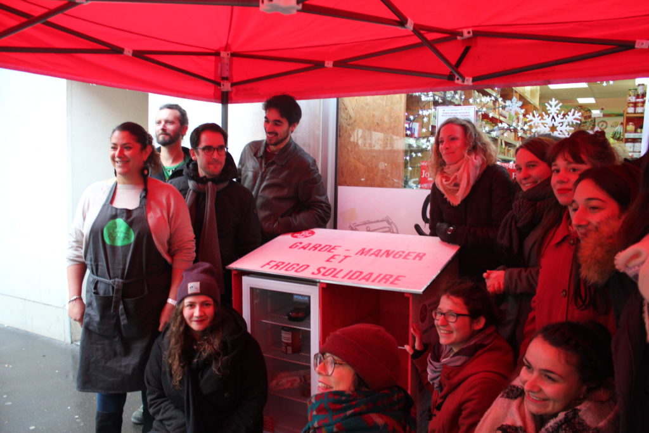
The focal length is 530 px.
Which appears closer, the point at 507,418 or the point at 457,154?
the point at 507,418

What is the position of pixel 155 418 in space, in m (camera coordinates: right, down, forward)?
(-0.93, 1.11, 2.90)

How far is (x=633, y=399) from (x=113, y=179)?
276 cm

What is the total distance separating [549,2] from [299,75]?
194cm

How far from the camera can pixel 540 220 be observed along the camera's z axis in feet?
8.08

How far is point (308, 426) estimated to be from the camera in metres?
2.17

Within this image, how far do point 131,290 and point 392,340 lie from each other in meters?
1.50

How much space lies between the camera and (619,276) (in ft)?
5.58

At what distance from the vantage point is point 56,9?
2480mm

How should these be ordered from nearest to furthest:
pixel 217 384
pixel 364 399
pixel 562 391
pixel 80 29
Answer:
1. pixel 562 391
2. pixel 364 399
3. pixel 217 384
4. pixel 80 29

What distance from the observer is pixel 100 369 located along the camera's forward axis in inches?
114

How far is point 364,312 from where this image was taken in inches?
143

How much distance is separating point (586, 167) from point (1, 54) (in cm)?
314

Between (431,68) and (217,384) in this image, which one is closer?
(217,384)

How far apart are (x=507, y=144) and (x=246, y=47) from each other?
2239mm

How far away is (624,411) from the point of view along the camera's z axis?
1473 mm

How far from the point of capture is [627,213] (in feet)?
5.14

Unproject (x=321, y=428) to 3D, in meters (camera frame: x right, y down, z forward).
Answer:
(-0.01, 0.83, 2.07)

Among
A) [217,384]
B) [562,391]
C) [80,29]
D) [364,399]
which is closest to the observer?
[562,391]

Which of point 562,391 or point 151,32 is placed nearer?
point 562,391

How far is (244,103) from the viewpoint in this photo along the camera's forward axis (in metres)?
4.41

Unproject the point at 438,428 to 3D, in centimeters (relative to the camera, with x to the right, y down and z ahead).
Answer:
(48, 88, 220)

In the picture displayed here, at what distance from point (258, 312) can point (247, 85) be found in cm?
186
